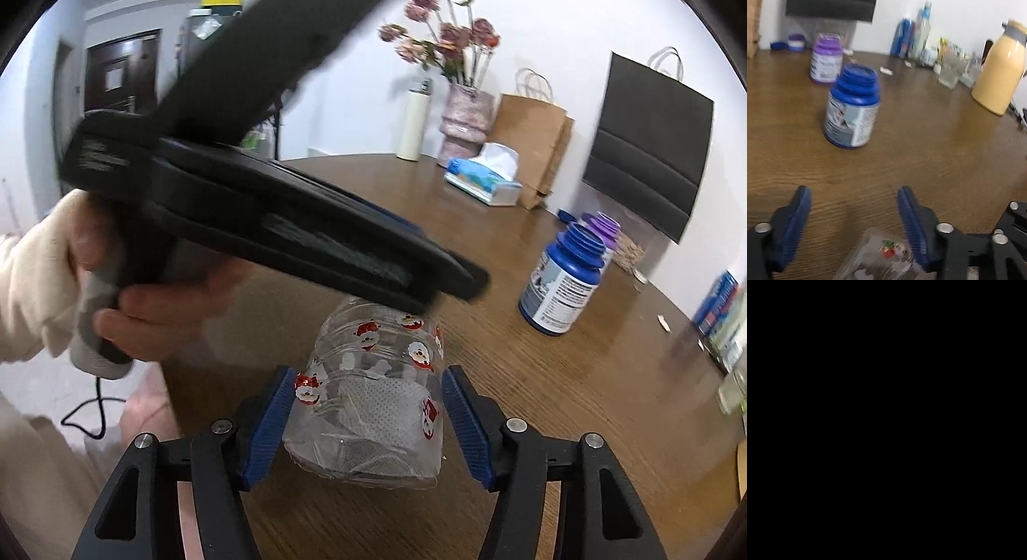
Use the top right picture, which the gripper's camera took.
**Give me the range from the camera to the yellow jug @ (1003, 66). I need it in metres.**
Estimated at 0.507m.

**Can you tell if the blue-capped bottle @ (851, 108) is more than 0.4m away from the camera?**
No

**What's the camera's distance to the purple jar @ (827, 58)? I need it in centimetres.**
It's roughly 35.2cm from the lens.

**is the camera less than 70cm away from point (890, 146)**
Yes

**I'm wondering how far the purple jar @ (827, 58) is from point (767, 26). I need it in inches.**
I'd say 14.0in.

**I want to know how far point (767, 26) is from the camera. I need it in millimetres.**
Estimated at 471mm.

